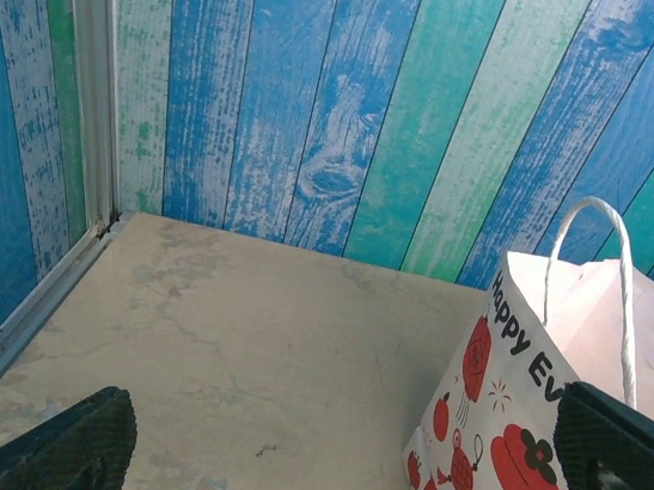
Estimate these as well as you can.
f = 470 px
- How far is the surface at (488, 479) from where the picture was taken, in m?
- Around 0.29 m
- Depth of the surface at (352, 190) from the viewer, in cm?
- Around 68 cm
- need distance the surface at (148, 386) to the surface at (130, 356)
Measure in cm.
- Around 4 cm
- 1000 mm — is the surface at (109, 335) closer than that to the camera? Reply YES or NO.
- YES
